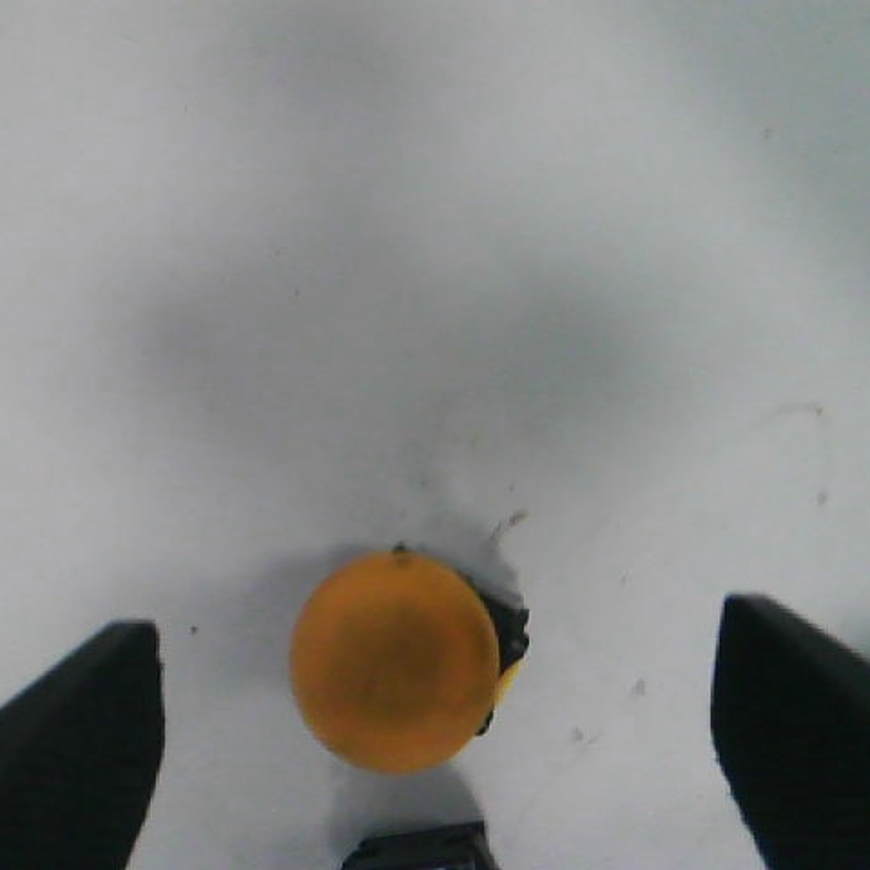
gripper aperture needed for the yellow button @ (394, 642), in cm?

3.7

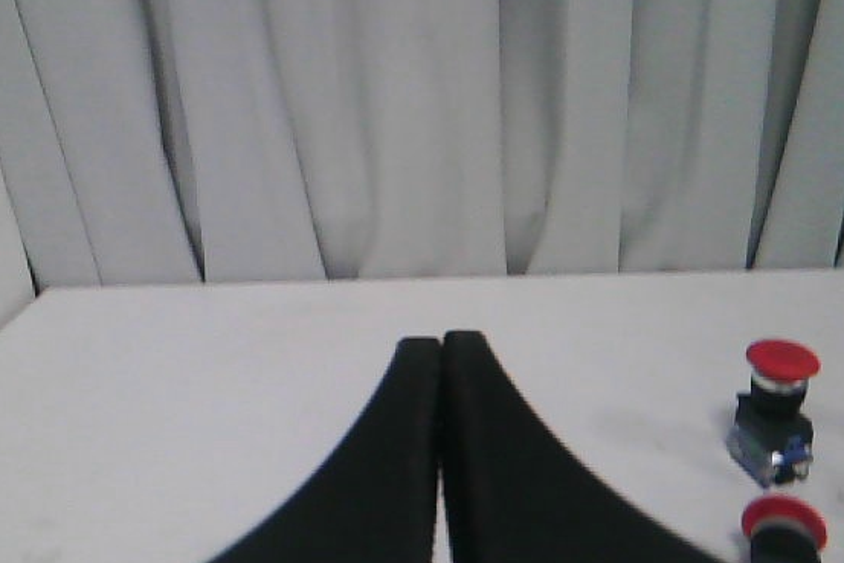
gripper aperture needed for the red cap @ (782, 360), in cm?

3.6

